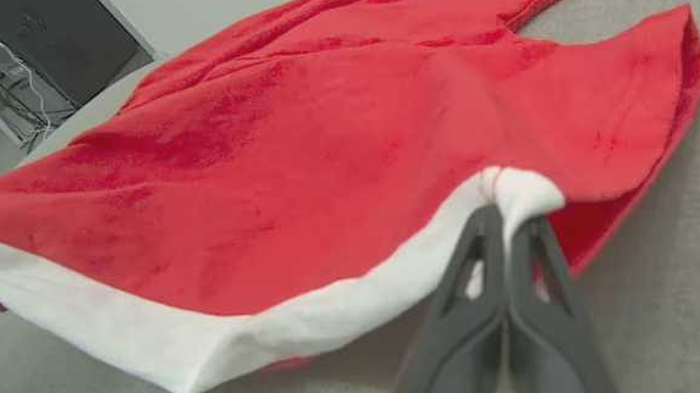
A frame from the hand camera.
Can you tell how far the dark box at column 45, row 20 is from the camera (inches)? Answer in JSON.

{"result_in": 84.3}

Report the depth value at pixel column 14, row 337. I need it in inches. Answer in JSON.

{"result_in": 13.5}

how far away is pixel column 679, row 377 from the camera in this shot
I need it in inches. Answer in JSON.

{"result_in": 4.9}

